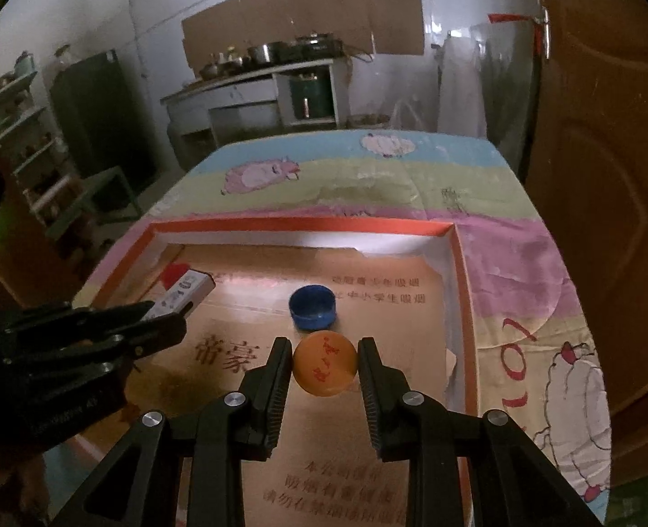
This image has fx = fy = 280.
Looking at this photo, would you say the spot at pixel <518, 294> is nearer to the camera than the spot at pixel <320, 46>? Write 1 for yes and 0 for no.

1

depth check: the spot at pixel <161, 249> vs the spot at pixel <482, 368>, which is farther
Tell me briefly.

The spot at pixel <161, 249> is the farther one.

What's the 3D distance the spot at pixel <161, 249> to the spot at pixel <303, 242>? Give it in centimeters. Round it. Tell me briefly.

Around 17cm, point to point.

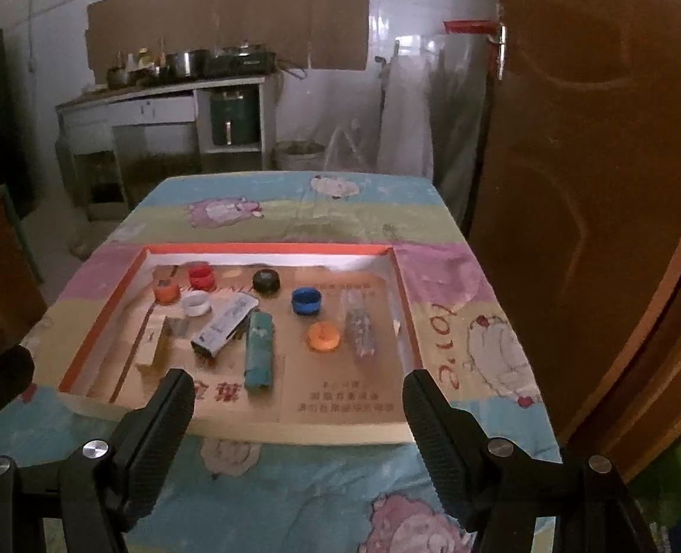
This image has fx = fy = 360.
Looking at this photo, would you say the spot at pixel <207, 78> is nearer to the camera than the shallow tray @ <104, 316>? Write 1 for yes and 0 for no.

0

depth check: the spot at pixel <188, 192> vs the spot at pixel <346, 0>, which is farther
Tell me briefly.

The spot at pixel <346, 0> is the farther one.

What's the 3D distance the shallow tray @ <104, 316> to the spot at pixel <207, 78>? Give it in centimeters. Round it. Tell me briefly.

Around 154cm, point to point.

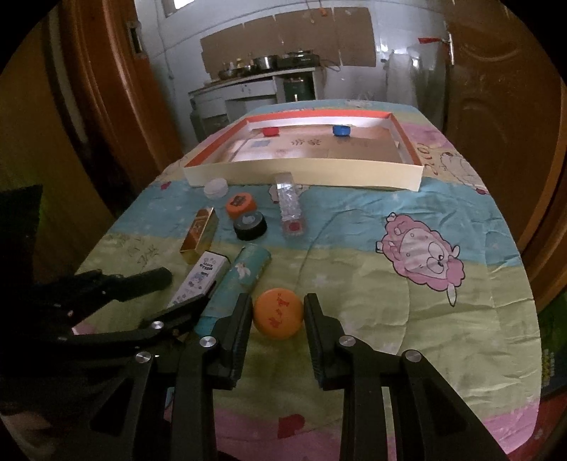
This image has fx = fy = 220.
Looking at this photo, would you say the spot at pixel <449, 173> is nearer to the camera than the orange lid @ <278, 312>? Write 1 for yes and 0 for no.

0

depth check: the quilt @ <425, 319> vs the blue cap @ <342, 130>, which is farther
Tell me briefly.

The blue cap is the farther one.

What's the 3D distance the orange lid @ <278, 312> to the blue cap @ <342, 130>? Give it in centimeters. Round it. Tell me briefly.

Around 30cm, point to point.

